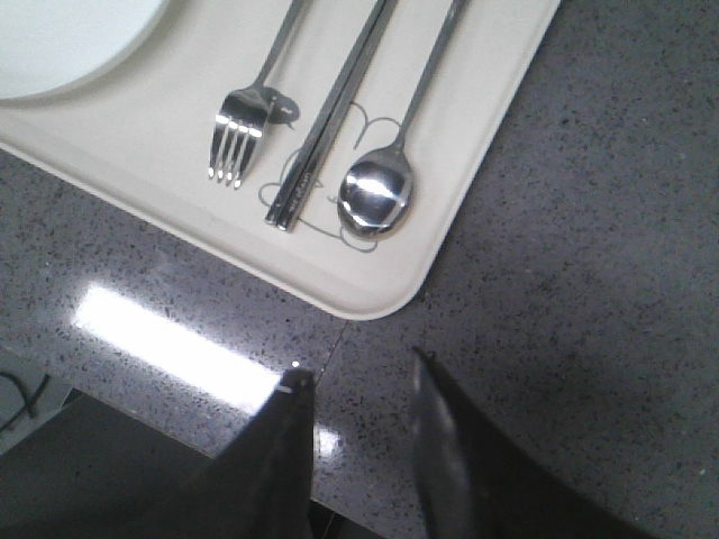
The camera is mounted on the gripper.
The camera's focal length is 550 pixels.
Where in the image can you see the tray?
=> (473, 157)
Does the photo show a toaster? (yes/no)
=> No
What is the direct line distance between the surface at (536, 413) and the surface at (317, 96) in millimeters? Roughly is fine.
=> 198
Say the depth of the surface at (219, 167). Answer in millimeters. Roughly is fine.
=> 290
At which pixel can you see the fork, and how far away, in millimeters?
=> (248, 106), 285 mm
